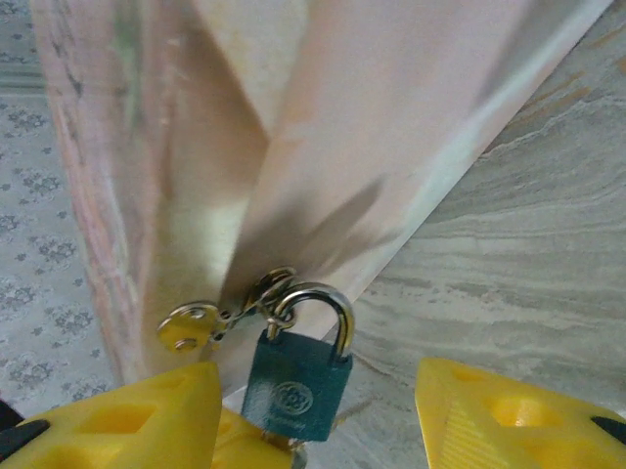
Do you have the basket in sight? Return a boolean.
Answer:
false
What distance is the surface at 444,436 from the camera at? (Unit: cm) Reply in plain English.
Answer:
The surface at 444,436 sits about 7.5 centimetres away.
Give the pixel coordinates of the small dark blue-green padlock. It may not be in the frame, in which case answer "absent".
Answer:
296,383
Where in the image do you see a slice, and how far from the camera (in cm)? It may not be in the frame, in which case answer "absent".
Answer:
absent
